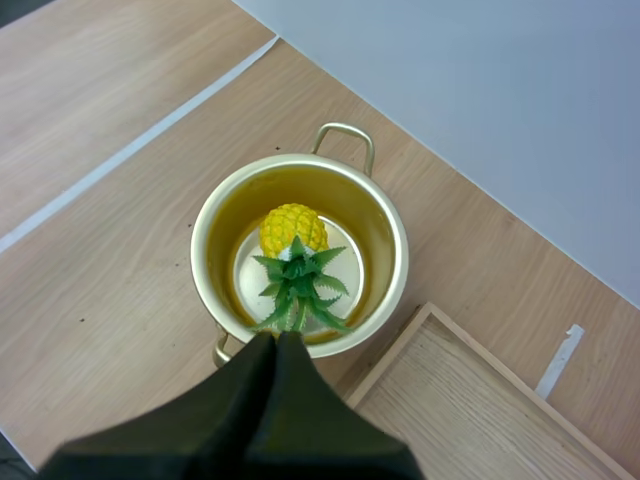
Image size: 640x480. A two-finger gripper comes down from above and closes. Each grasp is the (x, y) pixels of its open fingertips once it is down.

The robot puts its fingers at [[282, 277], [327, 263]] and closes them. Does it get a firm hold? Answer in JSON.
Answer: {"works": false, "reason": "too_narrow"}

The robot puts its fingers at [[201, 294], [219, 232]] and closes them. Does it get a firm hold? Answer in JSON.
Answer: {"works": false, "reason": "too_narrow"}

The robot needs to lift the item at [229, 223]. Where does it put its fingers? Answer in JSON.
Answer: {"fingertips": [[262, 285], [346, 255]]}

